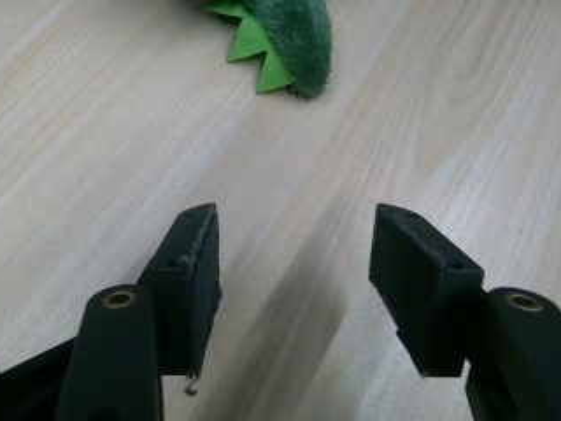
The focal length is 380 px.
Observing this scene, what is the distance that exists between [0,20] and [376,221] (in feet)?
0.537

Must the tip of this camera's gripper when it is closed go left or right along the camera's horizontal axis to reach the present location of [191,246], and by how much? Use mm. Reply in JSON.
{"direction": "left", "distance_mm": 22}

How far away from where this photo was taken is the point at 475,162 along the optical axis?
0.150 m

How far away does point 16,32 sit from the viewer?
144 mm

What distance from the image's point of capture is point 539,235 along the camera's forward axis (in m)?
0.143

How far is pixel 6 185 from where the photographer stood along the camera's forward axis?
0.123 metres

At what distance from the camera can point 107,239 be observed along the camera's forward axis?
12.1cm

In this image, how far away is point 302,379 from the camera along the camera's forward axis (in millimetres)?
115

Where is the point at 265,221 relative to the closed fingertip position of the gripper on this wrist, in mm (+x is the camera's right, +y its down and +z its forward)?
(-10, -4, 17)

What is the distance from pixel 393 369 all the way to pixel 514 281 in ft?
0.179

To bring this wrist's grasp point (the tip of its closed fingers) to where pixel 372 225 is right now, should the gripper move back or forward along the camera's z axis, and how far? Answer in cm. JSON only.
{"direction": "forward", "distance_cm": 2.1}

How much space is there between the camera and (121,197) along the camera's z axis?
127 mm

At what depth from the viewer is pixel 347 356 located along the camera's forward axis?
11.9 centimetres

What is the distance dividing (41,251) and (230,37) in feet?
0.357

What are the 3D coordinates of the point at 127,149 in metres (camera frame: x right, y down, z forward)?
(-0.055, -0.022, 0.133)

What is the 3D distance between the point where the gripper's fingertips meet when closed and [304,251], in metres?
0.016

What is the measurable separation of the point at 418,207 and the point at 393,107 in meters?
0.043

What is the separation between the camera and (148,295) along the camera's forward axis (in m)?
0.066

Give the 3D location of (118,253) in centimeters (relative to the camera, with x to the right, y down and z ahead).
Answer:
(-5.2, 1.4, 12.0)

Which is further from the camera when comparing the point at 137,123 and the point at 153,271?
the point at 137,123

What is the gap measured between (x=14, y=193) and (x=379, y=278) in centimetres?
11.8

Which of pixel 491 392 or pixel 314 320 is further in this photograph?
pixel 314 320

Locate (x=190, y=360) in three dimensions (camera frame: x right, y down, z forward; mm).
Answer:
(-17, 28, 71)

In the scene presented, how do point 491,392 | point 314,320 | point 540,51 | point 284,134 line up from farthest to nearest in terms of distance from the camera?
point 540,51 > point 284,134 > point 314,320 > point 491,392

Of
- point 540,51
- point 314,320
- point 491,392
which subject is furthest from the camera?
point 540,51

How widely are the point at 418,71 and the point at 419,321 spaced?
12.2 centimetres

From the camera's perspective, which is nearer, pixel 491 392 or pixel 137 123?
pixel 491 392
